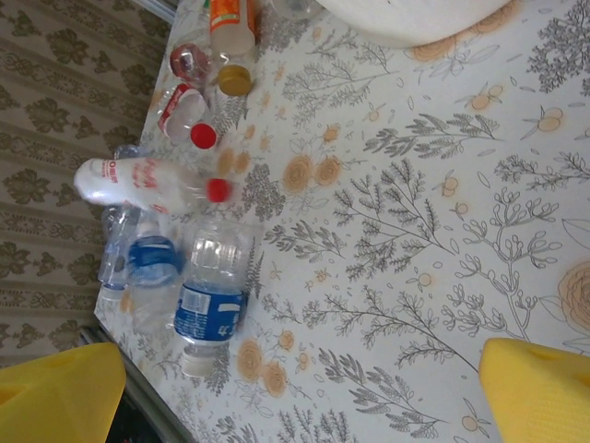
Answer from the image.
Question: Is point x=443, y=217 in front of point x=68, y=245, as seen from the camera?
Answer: Yes

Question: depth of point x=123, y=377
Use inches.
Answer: Point x=123, y=377 has a depth from the camera of 4 inches.

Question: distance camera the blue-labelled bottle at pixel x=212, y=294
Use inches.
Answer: The blue-labelled bottle at pixel x=212, y=294 has a depth from the camera of 14 inches.

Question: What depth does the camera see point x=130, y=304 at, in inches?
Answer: Along the camera's viewing axis, point x=130, y=304 is 24 inches out.

